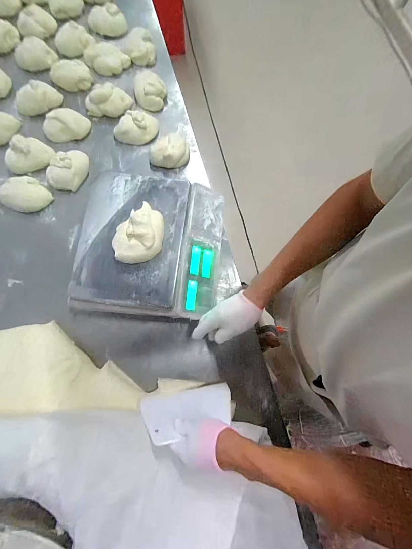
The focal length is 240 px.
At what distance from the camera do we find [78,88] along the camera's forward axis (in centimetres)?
75.2

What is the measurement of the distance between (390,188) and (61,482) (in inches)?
26.32

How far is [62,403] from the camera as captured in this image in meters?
0.497

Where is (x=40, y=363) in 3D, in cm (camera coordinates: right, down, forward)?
(-36.9, 19.8, 53.3)

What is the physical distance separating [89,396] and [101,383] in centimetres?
3.4

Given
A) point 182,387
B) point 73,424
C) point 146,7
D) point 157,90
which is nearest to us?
point 73,424

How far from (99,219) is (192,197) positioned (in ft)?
0.715

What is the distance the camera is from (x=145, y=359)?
1.963 feet

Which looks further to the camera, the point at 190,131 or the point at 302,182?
the point at 302,182

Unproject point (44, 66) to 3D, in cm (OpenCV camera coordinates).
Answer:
(-50.8, -65.5, 75.3)

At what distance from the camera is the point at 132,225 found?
49.8 centimetres

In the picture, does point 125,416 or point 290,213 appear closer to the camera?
point 125,416

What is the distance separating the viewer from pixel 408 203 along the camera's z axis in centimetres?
25.9

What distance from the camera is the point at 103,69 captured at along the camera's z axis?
29.58 inches

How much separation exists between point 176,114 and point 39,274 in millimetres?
613

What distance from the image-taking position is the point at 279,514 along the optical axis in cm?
50.5

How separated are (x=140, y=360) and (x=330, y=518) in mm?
445

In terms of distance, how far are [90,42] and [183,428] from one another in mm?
1139

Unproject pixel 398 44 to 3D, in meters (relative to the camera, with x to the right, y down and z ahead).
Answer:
(1.492, -1.787, 1.854)

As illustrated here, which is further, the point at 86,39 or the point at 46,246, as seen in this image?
the point at 86,39

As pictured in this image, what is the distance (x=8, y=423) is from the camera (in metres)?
0.430

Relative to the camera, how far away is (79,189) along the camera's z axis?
67.5cm

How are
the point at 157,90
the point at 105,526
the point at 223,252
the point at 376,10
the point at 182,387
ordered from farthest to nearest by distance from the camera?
the point at 376,10 > the point at 157,90 > the point at 223,252 > the point at 182,387 > the point at 105,526
